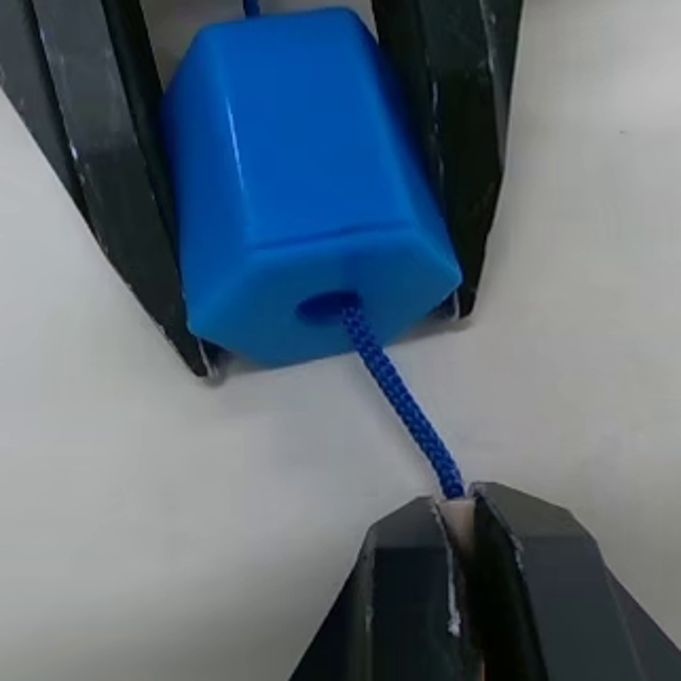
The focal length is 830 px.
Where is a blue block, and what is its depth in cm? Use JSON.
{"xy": [305, 204], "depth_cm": 8.5}
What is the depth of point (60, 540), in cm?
10.0
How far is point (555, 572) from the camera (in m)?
0.075
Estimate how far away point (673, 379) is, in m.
0.107
